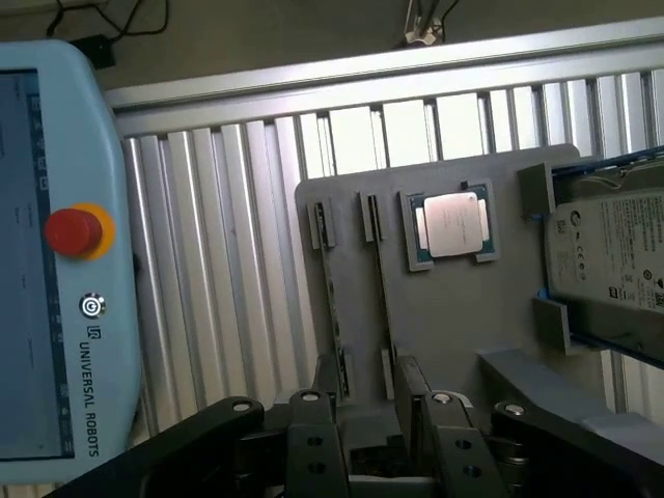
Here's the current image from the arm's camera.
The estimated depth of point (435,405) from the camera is 10 centimetres.
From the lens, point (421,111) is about 30 centimetres away.
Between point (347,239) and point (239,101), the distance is 13 centimetres.
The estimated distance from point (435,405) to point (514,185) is 24 centimetres.
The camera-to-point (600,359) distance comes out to 30 centimetres.
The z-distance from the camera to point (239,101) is 31 centimetres.
